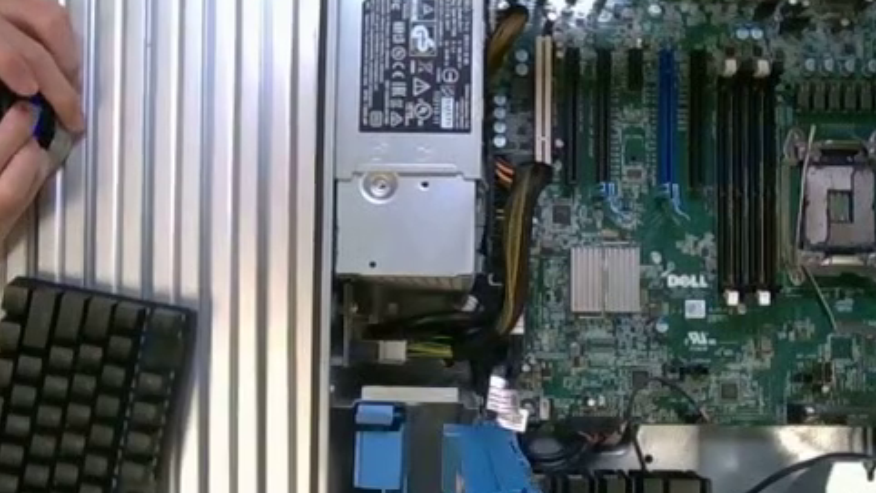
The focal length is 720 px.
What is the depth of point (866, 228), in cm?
45.9
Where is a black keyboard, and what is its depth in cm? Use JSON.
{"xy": [84, 373], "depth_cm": 44.9}
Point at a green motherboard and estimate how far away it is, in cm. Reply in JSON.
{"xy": [678, 268], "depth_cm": 46.1}
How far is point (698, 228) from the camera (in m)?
0.462
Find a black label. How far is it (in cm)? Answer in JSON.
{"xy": [417, 35], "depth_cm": 32.1}
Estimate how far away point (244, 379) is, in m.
0.486
